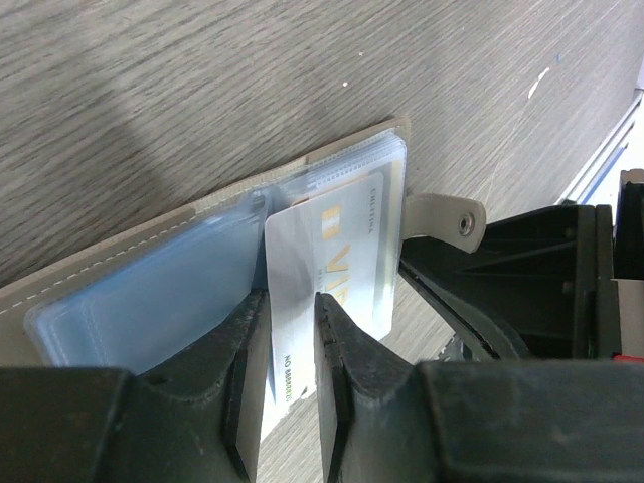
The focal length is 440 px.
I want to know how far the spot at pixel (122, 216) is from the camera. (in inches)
4
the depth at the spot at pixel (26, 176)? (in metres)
0.09
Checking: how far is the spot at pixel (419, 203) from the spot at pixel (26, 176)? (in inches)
6
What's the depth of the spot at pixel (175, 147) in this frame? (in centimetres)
11
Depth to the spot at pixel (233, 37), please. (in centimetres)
11
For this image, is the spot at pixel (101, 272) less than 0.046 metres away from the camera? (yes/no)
No.
